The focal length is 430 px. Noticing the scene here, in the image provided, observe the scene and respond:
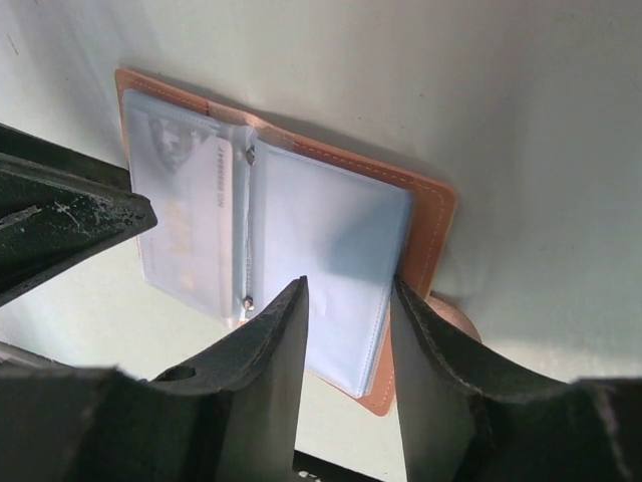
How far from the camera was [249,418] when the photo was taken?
6.3cm

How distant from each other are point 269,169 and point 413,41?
0.07 m

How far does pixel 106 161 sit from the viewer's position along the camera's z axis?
233 mm

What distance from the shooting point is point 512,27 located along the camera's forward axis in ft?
0.34

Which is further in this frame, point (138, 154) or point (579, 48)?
point (138, 154)

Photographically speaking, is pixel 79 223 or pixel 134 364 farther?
pixel 134 364

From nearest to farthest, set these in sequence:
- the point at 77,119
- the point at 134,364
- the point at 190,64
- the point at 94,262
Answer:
the point at 190,64, the point at 77,119, the point at 94,262, the point at 134,364

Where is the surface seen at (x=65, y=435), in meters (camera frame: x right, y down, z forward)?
(-0.018, 0.014, 0.032)

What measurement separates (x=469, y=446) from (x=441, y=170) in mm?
92

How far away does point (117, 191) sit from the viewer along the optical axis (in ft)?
0.57

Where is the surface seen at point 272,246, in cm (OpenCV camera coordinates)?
(-1.9, 0.2, 17.4)

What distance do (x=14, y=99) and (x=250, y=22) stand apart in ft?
0.63

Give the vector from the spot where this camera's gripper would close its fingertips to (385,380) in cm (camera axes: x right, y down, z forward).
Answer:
(1.7, 3.9, 2.4)

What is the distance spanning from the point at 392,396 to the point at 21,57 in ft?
0.84

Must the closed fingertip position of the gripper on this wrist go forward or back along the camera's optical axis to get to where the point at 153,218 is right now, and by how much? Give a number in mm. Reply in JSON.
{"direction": "forward", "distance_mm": 32}

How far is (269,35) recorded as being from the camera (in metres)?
0.15

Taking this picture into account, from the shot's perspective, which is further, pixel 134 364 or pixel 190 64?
pixel 134 364

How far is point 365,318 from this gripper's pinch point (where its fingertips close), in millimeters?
21

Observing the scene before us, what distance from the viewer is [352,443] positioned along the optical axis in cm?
20.9

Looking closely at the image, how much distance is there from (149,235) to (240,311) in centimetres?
5.8

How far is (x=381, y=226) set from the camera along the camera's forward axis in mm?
142

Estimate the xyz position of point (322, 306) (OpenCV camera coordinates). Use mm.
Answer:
(1, 26, 173)

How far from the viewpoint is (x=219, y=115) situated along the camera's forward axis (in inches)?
6.58

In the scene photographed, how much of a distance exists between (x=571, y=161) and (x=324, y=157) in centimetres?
7.6

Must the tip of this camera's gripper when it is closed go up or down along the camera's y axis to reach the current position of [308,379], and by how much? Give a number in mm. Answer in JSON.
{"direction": "down", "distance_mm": 49}

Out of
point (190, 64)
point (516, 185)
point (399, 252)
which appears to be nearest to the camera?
point (516, 185)

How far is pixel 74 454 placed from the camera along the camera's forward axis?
3.1 cm
